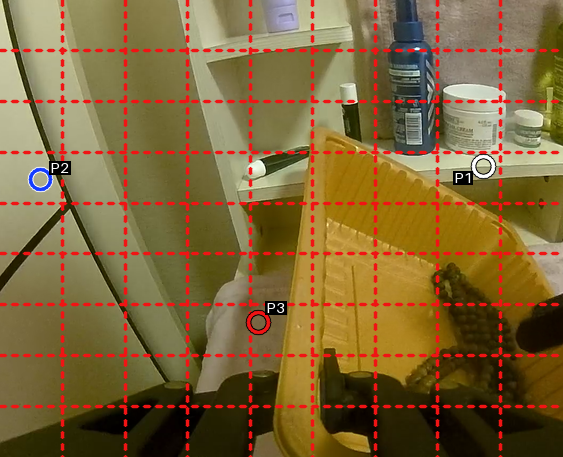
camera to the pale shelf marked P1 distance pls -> 0.319 metres
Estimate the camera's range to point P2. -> 0.369 metres
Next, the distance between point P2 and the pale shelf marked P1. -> 0.442 metres
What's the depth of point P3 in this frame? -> 0.338 metres
